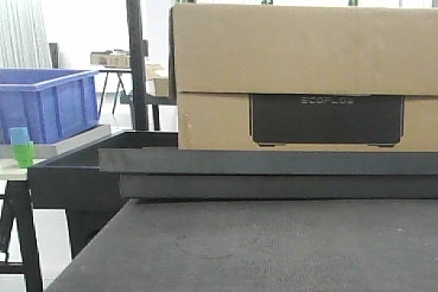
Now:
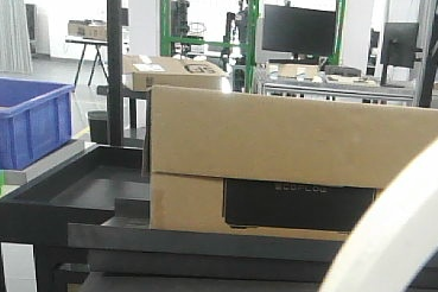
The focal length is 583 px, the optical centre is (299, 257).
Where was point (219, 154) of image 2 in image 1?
[242, 70]
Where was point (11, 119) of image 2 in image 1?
[39, 93]
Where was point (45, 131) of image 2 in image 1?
[73, 114]
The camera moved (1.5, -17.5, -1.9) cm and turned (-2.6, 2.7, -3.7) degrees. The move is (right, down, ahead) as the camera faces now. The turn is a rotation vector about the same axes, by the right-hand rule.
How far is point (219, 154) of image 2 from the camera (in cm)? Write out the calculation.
Same point in image 1: (242, 70)
Lens distortion: small
Without the rotation = (242, 70) rotated by (2.6, -2.7, 3.7) degrees = (226, 35)
Shift in y = 35 − 154 = -119 px
Pixels from centre = 35 − 257 = -222 px
Depth = (focal length × move down − pixels from centre × move ahead) / shift = (583 × (-17.5) − (-222) × (-1.9)) / (-119) = (-10202.5 − 421.8) / (-119) = -10624.3 / (-119) = 89.3 cm
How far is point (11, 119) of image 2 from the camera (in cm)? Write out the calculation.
Same point in image 1: (39, 93)
Lens distortion: small
Without the rotation = (39, 93) rotated by (2.6, -2.7, 3.7) degrees = (14, 42)
Shift in y = 42 − 119 = -77 px
Pixels from centre = 42 − 257 = -215 px
Depth = (focal length × move down − pixels from centre × move ahead) / shift = (583 × (-17.5) − (-215) × (-1.9)) / (-77) = (-10202.5 − 408.5) / (-77) = -10611 / (-77) = 137.8 cm
